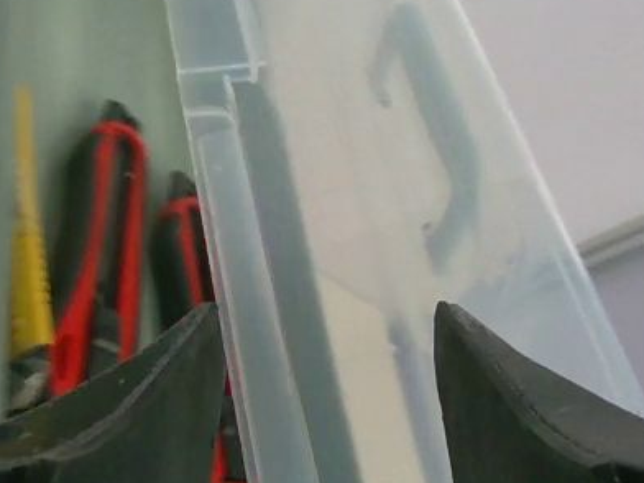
Between the spot at (639, 275) and the green box at (81, 27), which is at greater depth? Answer: the spot at (639, 275)
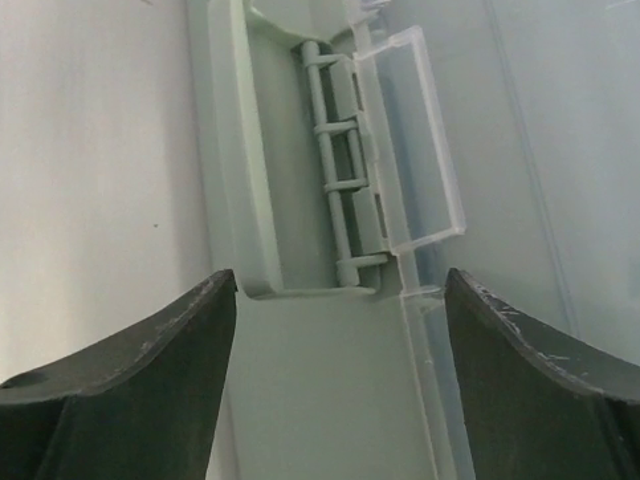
Between the spot at (131, 411) and the latch at (316, 166), which is at greater depth? Answer: the latch at (316, 166)
